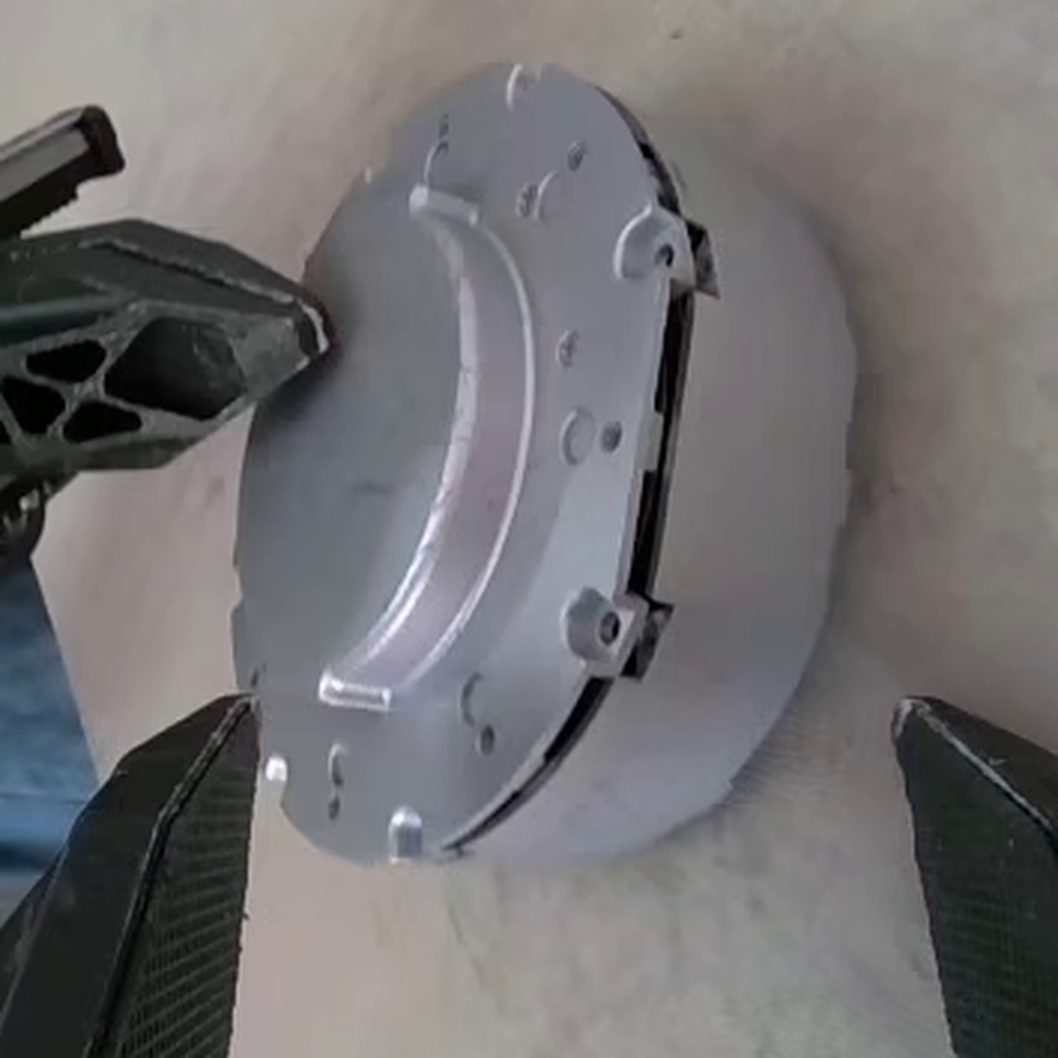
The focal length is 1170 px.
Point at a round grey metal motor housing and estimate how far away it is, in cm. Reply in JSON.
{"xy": [539, 518], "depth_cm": 11.0}
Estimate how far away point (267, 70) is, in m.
0.279
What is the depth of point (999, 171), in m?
0.116
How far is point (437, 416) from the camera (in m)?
0.118
